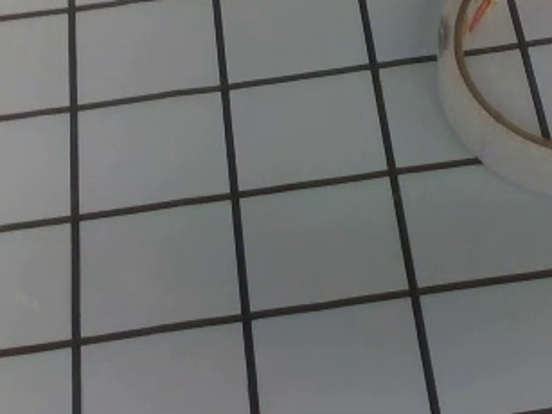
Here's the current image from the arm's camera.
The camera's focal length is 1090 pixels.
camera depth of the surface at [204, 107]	386 mm
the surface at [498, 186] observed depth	357 mm
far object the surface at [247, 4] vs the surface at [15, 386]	The surface at [247, 4]
